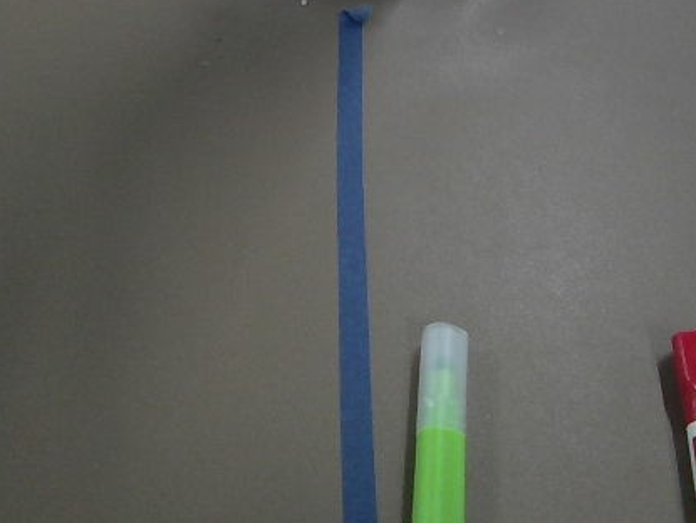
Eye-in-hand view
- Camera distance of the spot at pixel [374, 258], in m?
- It's 0.281 m away.
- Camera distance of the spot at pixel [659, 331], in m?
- Somewhere near 0.266 m.
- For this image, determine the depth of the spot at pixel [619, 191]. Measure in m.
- About 0.299 m from the camera.
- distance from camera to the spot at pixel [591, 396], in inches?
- I'd estimate 10.0 in.
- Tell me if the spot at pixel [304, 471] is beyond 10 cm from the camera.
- yes
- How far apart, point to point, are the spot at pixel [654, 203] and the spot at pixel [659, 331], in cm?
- That's roughly 5.7 cm.
